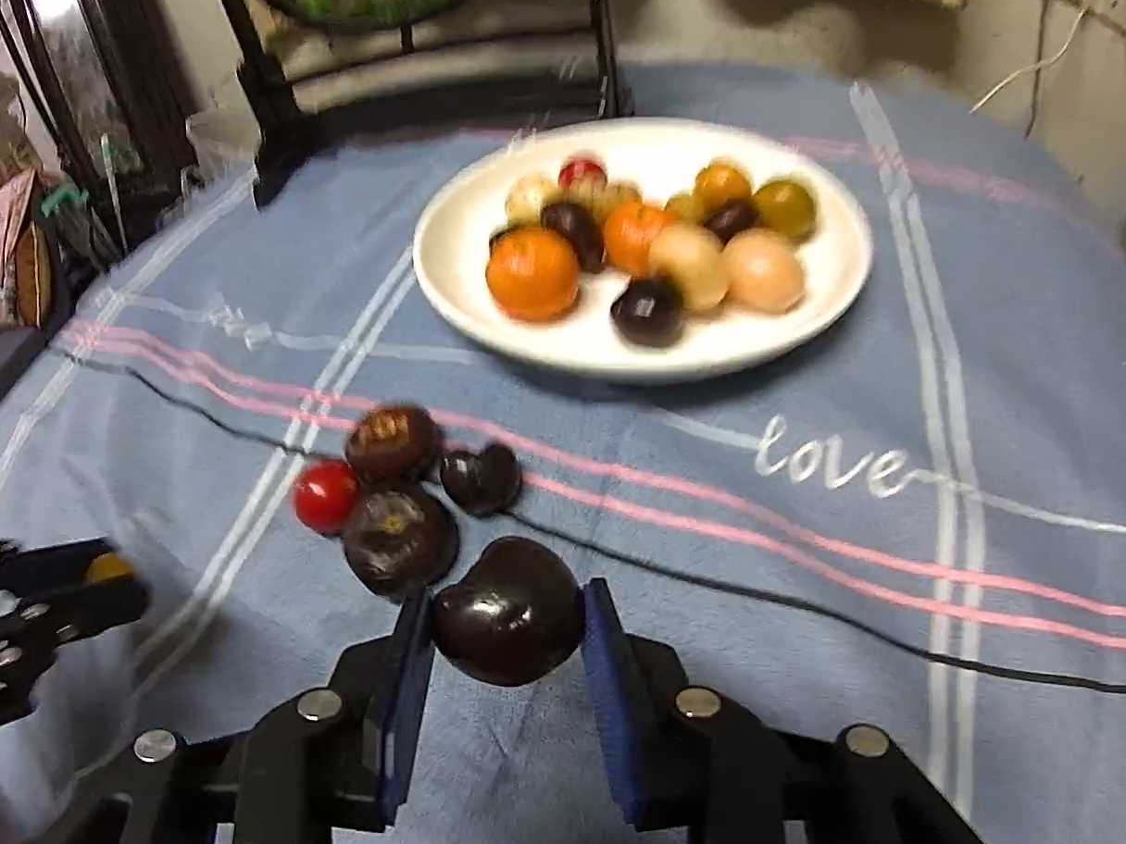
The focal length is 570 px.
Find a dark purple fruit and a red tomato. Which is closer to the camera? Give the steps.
Dark purple fruit: pixel (507, 622), depth: about 11.0 cm
Red tomato: pixel (325, 494), depth: about 22.9 cm
Depths: 11.0 < 22.9
Closer to the camera: dark purple fruit
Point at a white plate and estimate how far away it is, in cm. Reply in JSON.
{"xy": [834, 293], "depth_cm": 23.4}
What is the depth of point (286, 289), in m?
0.37
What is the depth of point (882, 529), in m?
0.18
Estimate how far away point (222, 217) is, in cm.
48.2
